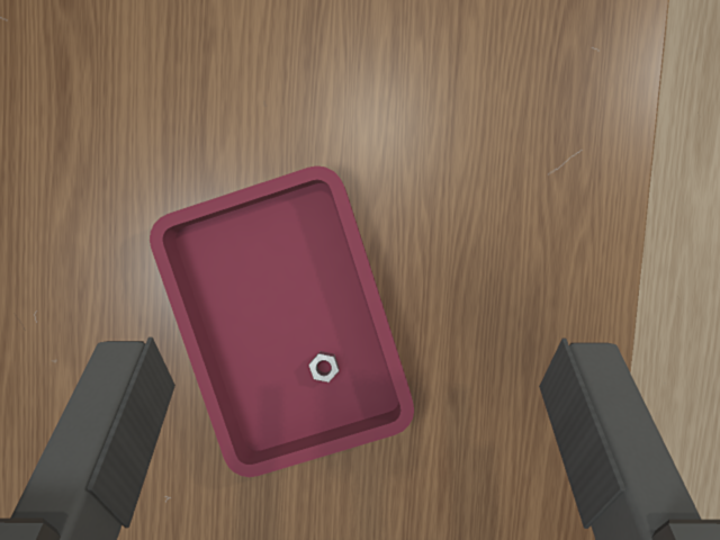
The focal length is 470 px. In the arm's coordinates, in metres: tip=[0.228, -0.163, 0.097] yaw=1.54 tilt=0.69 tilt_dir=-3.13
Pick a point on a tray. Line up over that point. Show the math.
Tray: at (276, 315)
Going straight down, the gripper lands at: (367, 285)
Offset right in the image ≈ -0.058 m
Offset up in the image ≈ -0.022 m
Image right, in the arm's axes = (cos(yaw), sin(yaw)) = (cos(1.54), sin(1.54)) = (0.031, 1.000)
Image up, in the arm's axes = (-sin(yaw), cos(yaw)) = (-1.000, 0.031)
Move = offset right * image right + offset up * image up = -0.058 * (0.031, 1.000) + (-0.022) * (-1.000, 0.031) = (0.020, -0.059) m
Target = tip + move = (0.228, -0.163) + (0.020, -0.059) = (0.248, -0.222) m
Distance to move = sqrt(0.020^2 + (-0.059)^2) = 0.062 m
Lined up before the move (within 0.02 m)? 0.062 >= 0.02, so no
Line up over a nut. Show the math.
Nut: at (324, 375)
Going straight down, the gripper lands at: (367, 285)
Offset right in the image ≈ -0.027 m
Offset up in the image ≈ -0.058 m
Image right, in the arm's axes = (cos(yaw), sin(yaw)) = (cos(1.54), sin(1.54)) = (0.031, 1.000)
Image up, in the arm's axes = (-sin(yaw), cos(yaw)) = (-1.000, 0.031)
Move = offset right * image right + offset up * image up = -0.027 * (0.031, 1.000) + (-0.058) * (-1.000, 0.031) = (0.057, -0.029) m
Target = tip + move = (0.228, -0.163) + (0.057, -0.029) = (0.285, -0.192) m
Distance to move = sqrt(0.057^2 + (-0.029)^2) = 0.064 m
Lined up before the move (within 0.02 m)? 0.064 >= 0.02, so no
